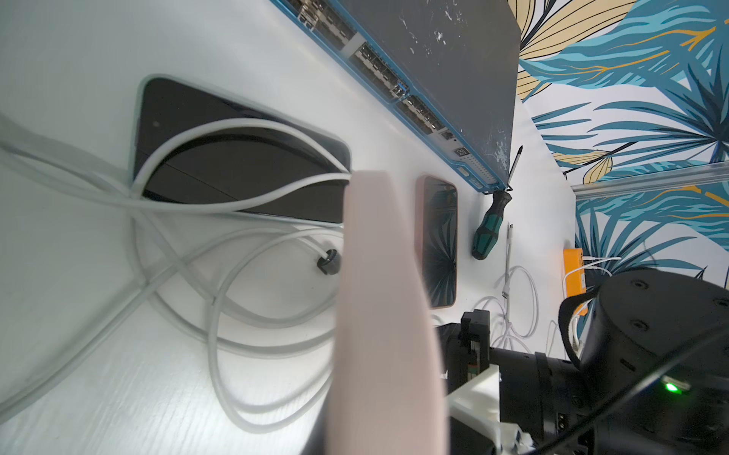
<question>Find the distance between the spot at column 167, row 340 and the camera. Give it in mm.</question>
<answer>Maybe 149 mm.</answer>
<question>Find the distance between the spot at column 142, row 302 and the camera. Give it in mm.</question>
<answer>Maybe 143 mm.</answer>
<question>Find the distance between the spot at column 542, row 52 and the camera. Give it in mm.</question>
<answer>Maybe 484 mm.</answer>
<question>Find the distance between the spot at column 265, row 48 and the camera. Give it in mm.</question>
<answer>Maybe 200 mm.</answer>
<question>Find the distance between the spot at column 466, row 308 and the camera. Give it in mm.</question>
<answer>Maybe 355 mm.</answer>
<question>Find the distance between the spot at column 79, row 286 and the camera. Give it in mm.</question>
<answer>Maybe 129 mm.</answer>
